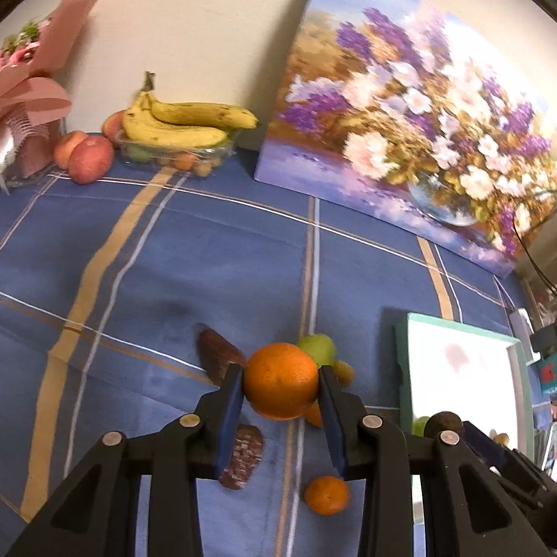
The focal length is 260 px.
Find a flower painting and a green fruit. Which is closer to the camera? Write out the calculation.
Flower painting: at (402, 118), depth ≈ 27.1 cm
Green fruit: at (319, 347), depth ≈ 21.8 cm
Compare the depths: 21.8 < 27.1
Closer: green fruit
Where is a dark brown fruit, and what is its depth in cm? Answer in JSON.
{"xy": [247, 449], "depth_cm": 16.8}
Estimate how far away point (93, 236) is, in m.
0.249
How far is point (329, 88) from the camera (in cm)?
25.6
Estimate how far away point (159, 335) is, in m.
0.219
